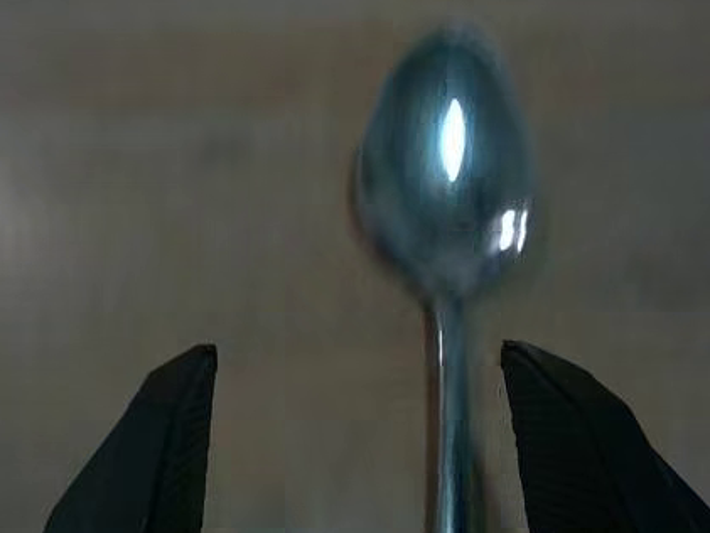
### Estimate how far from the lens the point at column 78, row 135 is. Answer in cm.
14.7 cm

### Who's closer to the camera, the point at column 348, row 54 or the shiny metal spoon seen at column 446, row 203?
The shiny metal spoon seen at column 446, row 203

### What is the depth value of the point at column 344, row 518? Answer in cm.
11.3 cm

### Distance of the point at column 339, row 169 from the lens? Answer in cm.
15.1 cm

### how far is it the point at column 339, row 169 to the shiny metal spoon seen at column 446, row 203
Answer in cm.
2.4 cm

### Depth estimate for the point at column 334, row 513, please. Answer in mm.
113 mm

